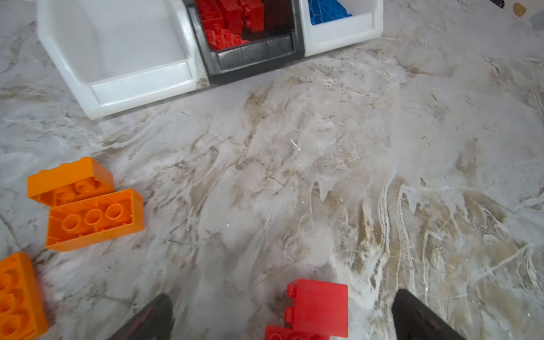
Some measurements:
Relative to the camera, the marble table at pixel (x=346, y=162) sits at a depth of 246 mm.
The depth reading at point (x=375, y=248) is 206 mm.
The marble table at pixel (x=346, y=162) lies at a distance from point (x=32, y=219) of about 305 mm.
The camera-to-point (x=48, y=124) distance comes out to 255 mm.
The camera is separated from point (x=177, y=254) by 199 mm.
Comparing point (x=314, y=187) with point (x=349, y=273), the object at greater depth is point (x=314, y=187).
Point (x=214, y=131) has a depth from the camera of 258 mm.
